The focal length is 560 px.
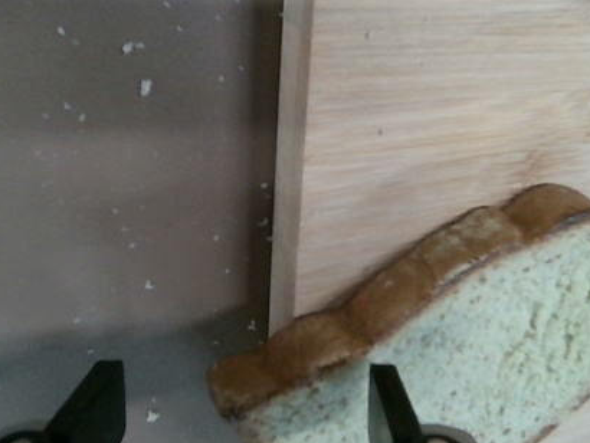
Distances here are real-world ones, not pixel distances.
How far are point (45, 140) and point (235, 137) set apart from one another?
0.05 m

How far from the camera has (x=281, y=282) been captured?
166 millimetres

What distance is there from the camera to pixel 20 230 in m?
0.14

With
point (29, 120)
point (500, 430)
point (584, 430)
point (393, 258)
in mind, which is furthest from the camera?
point (584, 430)

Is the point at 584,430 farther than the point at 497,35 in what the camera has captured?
Yes

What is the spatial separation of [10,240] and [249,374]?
0.229 ft

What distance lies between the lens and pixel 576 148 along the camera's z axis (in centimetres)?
18.2

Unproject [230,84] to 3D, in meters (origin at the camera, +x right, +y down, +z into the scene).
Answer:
(-0.016, -0.035, 0.140)

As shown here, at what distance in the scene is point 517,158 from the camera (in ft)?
0.57

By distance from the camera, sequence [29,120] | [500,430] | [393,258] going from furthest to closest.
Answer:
[500,430] > [393,258] > [29,120]

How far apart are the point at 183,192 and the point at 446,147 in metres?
0.07

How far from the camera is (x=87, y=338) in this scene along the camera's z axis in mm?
157

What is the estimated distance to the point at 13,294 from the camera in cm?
14.3

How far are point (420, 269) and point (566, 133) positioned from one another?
0.07 meters

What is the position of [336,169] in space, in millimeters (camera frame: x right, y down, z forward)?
(11, -14, 146)

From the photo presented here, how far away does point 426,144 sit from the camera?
15.5cm

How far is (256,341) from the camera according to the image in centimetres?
18.4

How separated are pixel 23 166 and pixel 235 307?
0.246 feet

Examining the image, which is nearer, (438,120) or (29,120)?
(29,120)

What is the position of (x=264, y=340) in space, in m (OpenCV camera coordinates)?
(-0.010, 0.039, 0.185)

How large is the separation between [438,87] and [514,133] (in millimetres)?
35

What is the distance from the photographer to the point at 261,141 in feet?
0.50

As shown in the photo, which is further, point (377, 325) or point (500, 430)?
point (500, 430)
